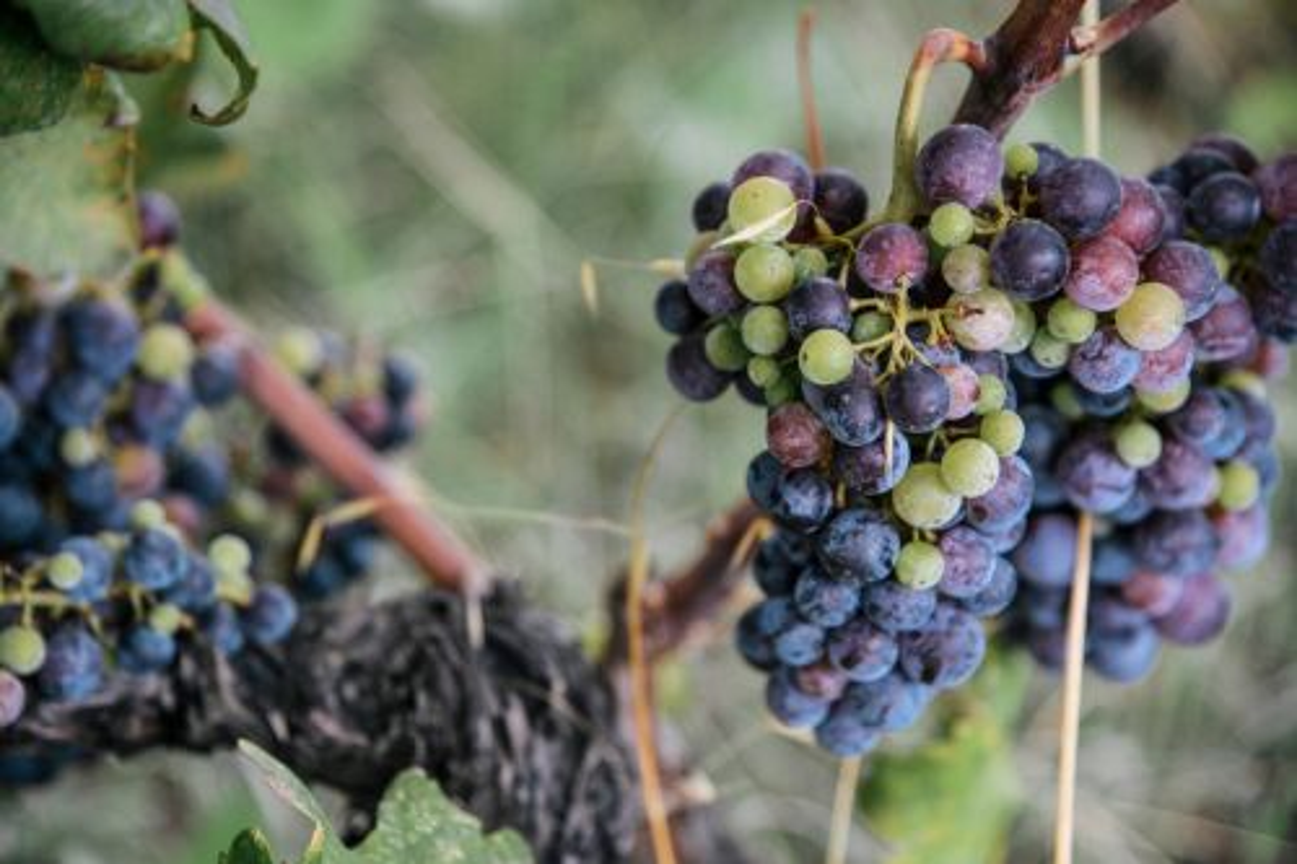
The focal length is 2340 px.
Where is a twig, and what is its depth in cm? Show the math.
Location: (1072, 696)
Endpoints: (1062, 862), (1085, 515)
Size in the image = √((1085 - 1062)² + (862 - 515)²) = 348 px
True size ≈ 6.2 cm
Distance from the camera = focal length · true size / size in the image = 2340 · 6.2 / 348 = 41.7 cm
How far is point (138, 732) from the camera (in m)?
0.427
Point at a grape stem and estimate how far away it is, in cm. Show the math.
Location: (343, 455)
Endpoints: (198, 307), (481, 592)
Size in the image = √((481 - 198)² + (592 - 307)²) = 402 px
True size ≈ 8.3 cm
Distance from the camera = focal length · true size / size in the image = 2340 · 8.3 / 402 = 48.3 cm
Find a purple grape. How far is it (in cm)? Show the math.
Location: (961, 167)
Endpoints: (916, 180), (999, 151)
Size in the image = √((999 - 916)² + (180 - 151)²) = 88 px
True size ≈ 1.3 cm
Distance from the camera = focal length · true size / size in the image = 2340 · 1.3 / 88 = 34.6 cm
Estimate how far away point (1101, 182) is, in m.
0.350
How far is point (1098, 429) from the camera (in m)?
0.389
